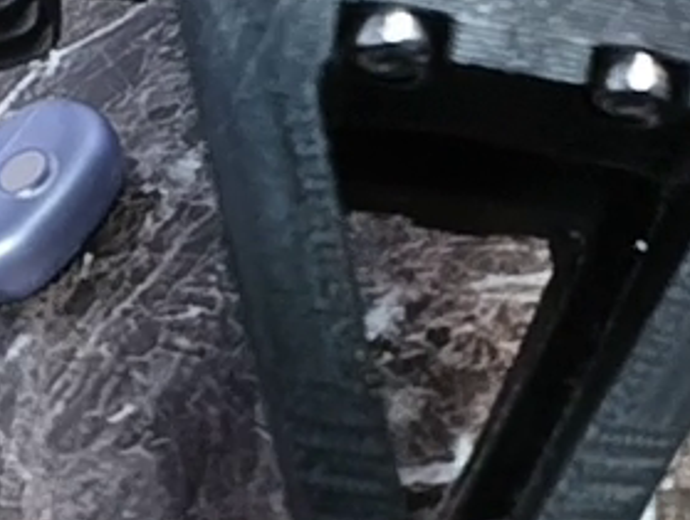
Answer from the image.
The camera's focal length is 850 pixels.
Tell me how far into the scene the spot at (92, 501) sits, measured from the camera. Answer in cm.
Roughly 18.4 centimeters from the viewpoint.

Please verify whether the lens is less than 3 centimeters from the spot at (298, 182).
No

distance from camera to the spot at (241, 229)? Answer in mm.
67 millimeters, roughly.

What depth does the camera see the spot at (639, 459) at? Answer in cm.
7.0 centimeters from the camera.

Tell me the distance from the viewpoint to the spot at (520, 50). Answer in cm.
Approximately 6.5 centimeters.

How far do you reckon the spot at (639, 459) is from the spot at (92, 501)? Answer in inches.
That's roughly 5.8 inches.

